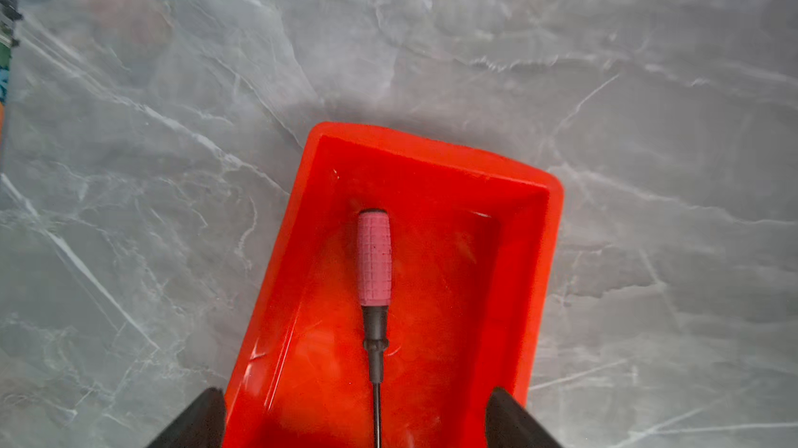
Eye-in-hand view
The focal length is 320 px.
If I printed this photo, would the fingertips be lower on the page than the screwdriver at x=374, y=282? Yes
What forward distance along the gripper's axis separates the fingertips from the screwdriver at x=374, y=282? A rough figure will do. Roughly 0.09 m
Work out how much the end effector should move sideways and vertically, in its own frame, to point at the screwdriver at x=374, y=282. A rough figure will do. Right by 0.01 m, down by 0.03 m
